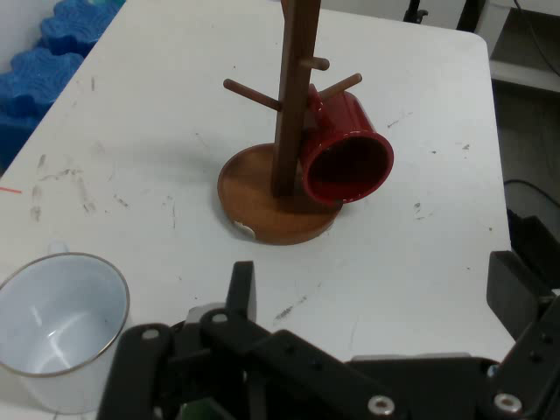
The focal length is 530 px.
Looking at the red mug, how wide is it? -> Maybe 0.094m.
